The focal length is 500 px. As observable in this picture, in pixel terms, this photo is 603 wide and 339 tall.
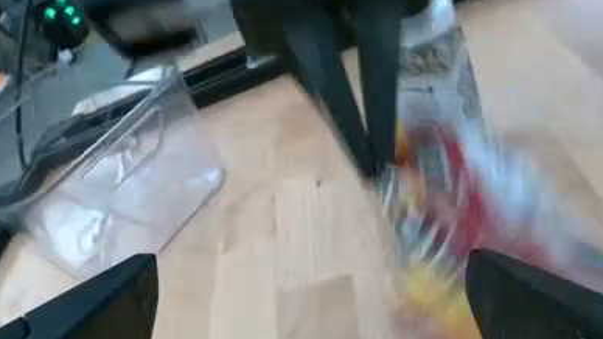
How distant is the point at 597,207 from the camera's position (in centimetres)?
27.4

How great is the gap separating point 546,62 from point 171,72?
0.274 meters

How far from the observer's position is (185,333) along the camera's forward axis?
31.4cm

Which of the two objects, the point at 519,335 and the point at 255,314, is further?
the point at 255,314

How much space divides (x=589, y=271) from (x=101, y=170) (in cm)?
28.7

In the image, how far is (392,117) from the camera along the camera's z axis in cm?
17.2

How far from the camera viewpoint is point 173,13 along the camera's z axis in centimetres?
19.1

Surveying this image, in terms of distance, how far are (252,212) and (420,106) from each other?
160 mm

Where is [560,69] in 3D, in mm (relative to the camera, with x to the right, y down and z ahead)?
(181, -70, 369)

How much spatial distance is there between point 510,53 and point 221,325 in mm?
298

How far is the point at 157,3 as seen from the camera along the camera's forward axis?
18.6 cm

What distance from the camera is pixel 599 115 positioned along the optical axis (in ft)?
1.056

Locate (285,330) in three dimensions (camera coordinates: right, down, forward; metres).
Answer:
(-0.010, 0.093, 0.288)

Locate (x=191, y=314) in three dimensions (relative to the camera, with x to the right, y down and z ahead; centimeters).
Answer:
(-7.2, 9.5, 32.3)

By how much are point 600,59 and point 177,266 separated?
32.9cm

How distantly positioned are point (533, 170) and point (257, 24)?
0.671 ft

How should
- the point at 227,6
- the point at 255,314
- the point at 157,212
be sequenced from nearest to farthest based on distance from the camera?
1. the point at 227,6
2. the point at 255,314
3. the point at 157,212

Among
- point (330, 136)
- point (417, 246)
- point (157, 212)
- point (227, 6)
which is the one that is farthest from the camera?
point (330, 136)

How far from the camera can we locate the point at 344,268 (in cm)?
30.6

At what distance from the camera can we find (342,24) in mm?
189

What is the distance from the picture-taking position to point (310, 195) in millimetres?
370

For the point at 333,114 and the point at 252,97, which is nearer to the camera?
the point at 333,114
